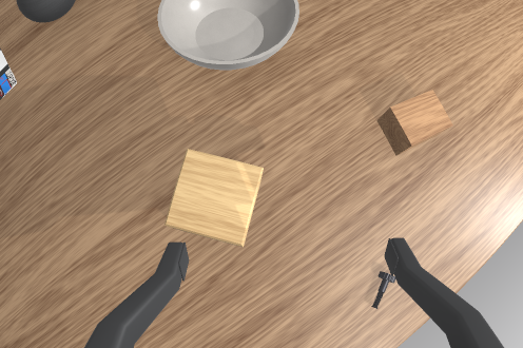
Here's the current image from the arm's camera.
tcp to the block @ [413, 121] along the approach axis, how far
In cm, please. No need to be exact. 12 centimeters.
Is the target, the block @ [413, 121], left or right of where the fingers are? Right.
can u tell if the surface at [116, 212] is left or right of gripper Left.
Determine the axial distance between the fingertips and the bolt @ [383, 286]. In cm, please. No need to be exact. 5 centimeters.
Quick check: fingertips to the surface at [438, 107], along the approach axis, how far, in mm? 131 millimeters.
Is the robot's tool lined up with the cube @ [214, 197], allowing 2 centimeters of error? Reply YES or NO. NO.
